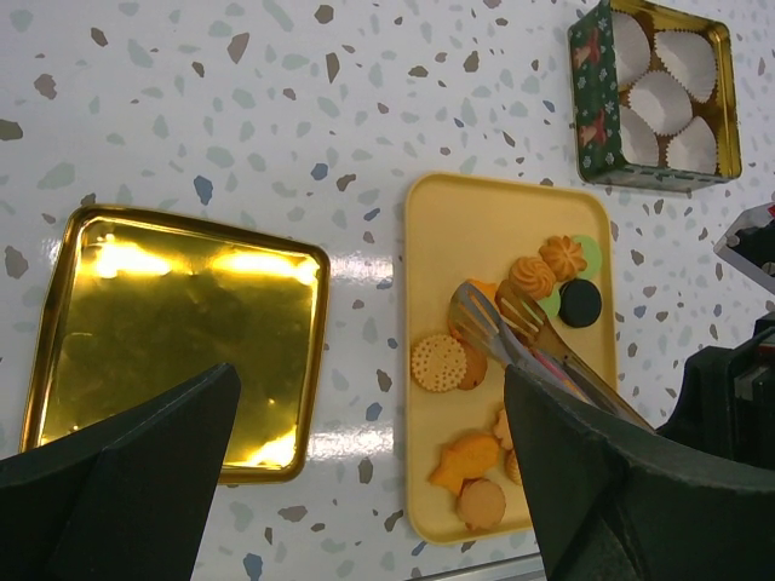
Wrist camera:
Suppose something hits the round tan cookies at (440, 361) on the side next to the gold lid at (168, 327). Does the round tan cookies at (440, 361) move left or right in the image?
right
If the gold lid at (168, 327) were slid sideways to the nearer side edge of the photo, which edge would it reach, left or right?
left
